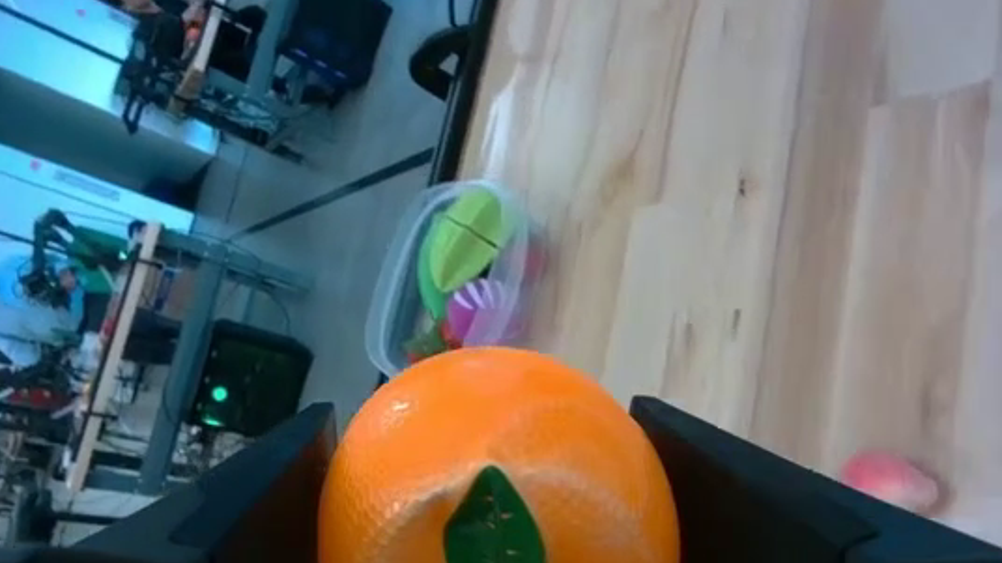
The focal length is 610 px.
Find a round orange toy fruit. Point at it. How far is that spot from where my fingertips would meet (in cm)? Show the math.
Where the fingertips would meet: at (481, 428), depth ≈ 11.0 cm
Round orange toy fruit: at (500, 543), depth ≈ 7.2 cm
Forward = object depth - fingertip depth = 7.2 - 11.0 = -3.8 cm
Right of the fingertips ≈ -0.1 cm
Down from the fingertips ≈ 0.7 cm
Straight-line distance = sqrt(forward^2 + right^2 + down^2) = sqrt((-3.8)^2 + (-0.1)^2 + 0.7^2) = 3.9 cm
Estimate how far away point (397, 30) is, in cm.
323.6
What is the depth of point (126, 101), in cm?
371.4
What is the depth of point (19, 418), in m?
3.499
